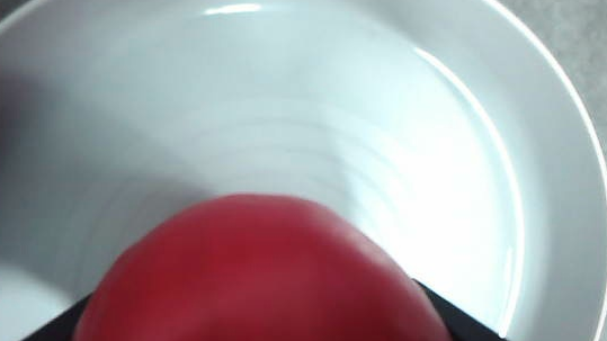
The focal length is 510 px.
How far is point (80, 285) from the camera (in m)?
0.134
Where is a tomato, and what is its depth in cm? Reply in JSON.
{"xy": [260, 324], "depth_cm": 7.5}
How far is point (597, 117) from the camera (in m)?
0.148
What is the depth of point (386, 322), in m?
0.078
